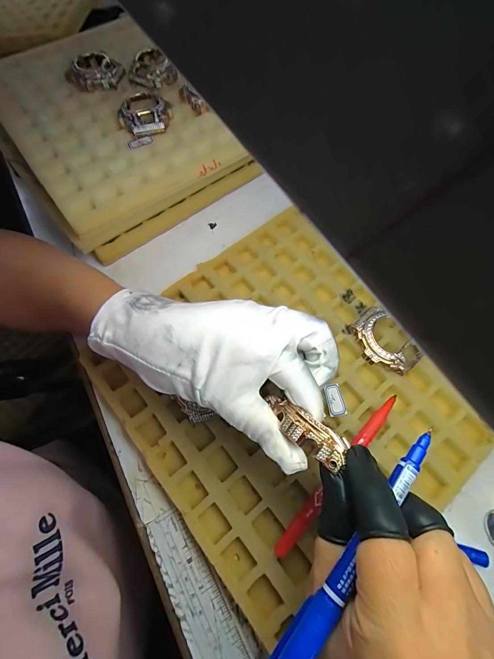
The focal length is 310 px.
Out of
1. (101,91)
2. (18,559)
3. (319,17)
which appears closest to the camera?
(18,559)

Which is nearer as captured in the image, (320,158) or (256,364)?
(256,364)

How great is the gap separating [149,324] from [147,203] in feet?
0.530

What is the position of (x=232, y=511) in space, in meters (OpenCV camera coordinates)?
(-0.010, 0.122, 0.210)

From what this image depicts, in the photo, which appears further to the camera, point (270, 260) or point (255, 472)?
point (270, 260)

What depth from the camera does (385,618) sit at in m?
0.110

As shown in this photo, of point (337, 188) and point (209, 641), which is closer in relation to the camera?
point (209, 641)

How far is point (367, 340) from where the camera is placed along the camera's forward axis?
24.3 cm

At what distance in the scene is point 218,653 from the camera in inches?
7.50

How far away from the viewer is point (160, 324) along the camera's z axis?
0.170 meters

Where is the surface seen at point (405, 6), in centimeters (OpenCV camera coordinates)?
(14.7, -30.0, 29.0)

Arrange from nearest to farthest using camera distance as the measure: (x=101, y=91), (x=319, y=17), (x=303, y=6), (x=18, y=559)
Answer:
(x=18, y=559) < (x=303, y=6) < (x=319, y=17) < (x=101, y=91)

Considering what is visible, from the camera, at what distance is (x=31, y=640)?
0.569ft

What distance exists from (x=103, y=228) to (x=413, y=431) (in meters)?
0.304

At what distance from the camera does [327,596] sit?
0.431 ft

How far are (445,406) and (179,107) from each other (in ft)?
1.213

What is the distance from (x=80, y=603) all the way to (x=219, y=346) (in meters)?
0.207

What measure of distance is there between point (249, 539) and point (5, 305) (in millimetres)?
252

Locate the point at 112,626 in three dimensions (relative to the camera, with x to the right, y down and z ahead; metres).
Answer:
(-0.092, 0.203, 0.213)

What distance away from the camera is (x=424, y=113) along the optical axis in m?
0.407

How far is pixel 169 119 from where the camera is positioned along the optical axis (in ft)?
0.984

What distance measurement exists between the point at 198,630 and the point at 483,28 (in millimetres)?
621

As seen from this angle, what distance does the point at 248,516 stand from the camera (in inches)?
8.16
